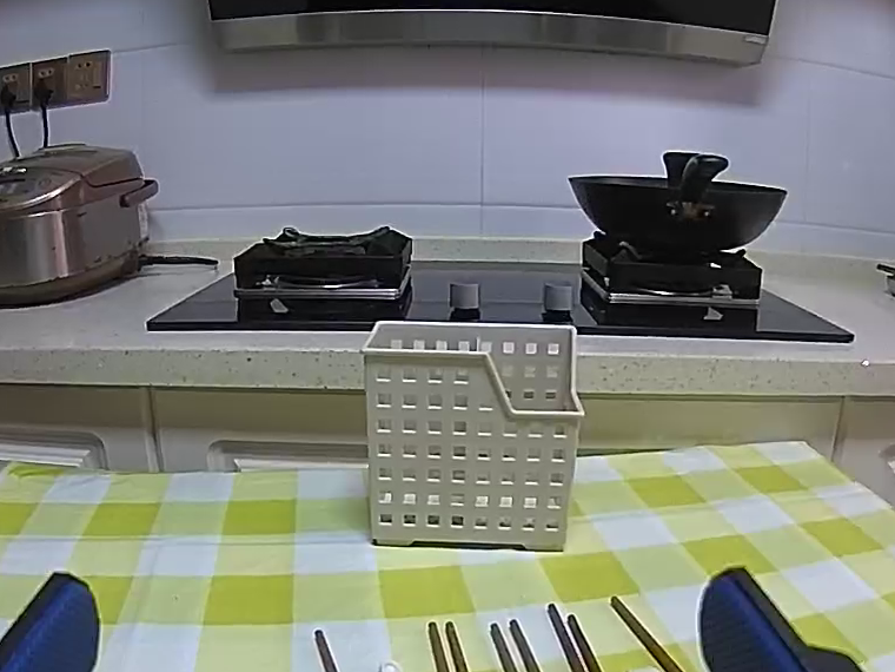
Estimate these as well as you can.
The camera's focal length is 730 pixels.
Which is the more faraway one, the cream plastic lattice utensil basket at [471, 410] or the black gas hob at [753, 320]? black gas hob
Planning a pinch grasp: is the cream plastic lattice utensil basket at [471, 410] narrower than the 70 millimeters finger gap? no
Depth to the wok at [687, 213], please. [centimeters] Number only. 80.3
